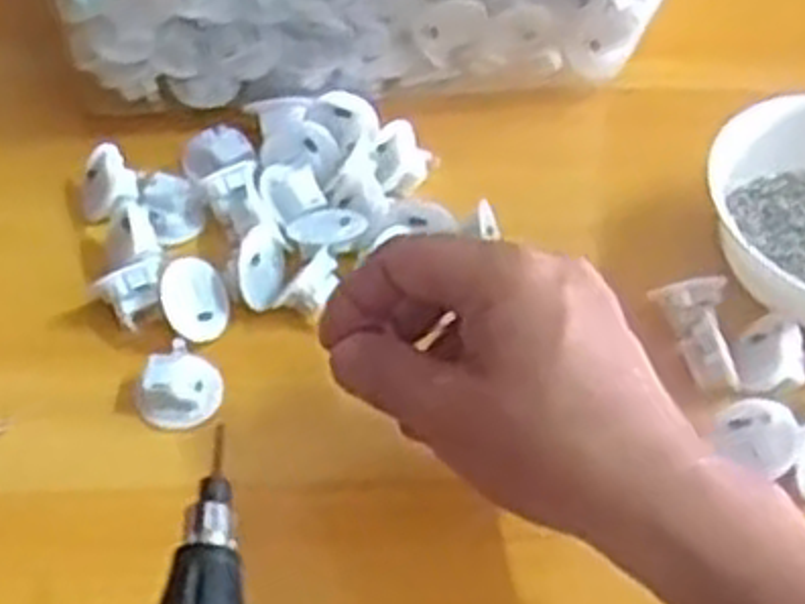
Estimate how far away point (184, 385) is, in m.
0.500
